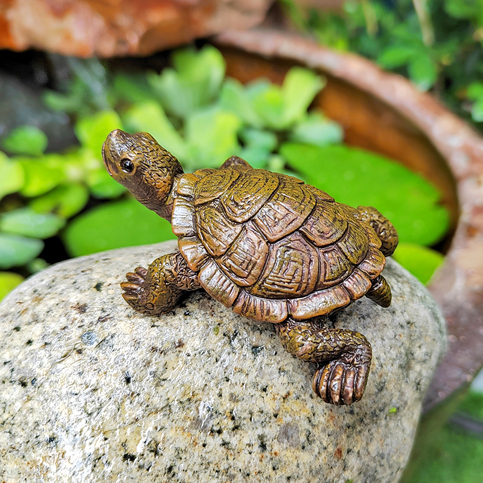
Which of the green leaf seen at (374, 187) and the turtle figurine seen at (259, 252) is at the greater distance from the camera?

The green leaf is the farther one.

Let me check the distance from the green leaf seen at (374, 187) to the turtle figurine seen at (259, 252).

About 16.0 centimetres.

